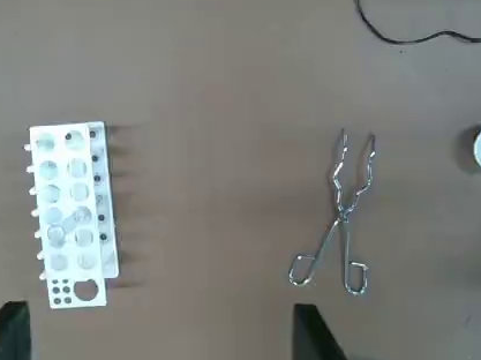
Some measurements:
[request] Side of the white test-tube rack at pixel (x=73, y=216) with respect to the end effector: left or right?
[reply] left
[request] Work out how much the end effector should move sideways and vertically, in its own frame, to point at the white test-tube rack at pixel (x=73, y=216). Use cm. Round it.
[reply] left by 14 cm, down by 6 cm
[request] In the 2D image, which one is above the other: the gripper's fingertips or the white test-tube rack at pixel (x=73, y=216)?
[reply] the white test-tube rack at pixel (x=73, y=216)
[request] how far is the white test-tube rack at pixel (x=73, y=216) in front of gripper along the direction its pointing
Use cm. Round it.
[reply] 37 cm
